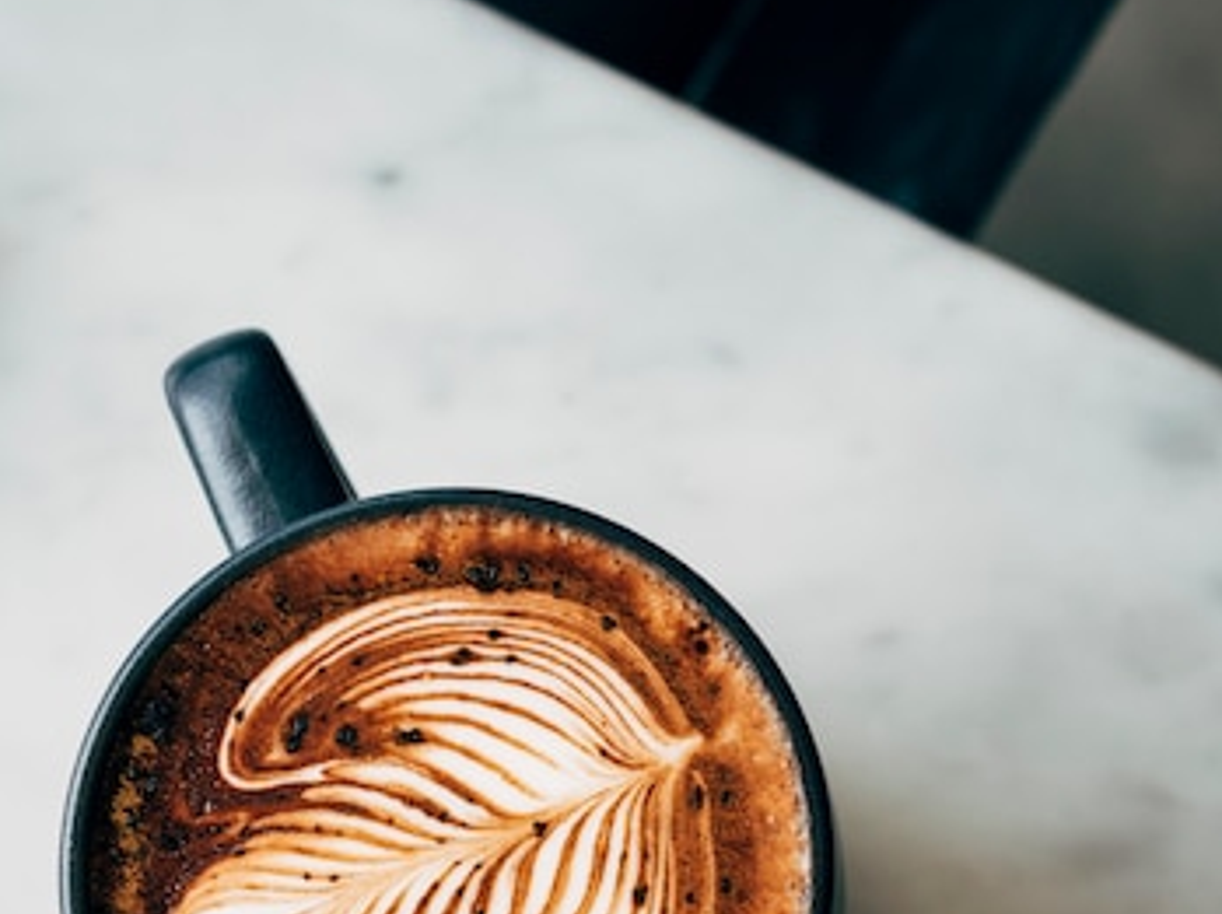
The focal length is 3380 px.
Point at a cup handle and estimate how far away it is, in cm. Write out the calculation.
Pixel: (253, 435)
Edge pixels: (204, 344), (292, 523)
Apparent size = √((292 − 204)² + (523 − 344)²) = 199 px
Real size ≈ 2.3 cm
Depth = focal length × real size ÷ apparent size = 3380 × 2.3 ÷ 199 = 39.1 cm
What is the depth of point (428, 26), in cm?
46.3
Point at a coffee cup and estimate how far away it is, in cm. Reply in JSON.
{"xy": [442, 856], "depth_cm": 39.0}
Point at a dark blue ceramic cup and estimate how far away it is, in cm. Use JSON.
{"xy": [274, 520], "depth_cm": 39.6}
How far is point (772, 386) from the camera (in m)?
0.449
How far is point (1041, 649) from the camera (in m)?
0.439
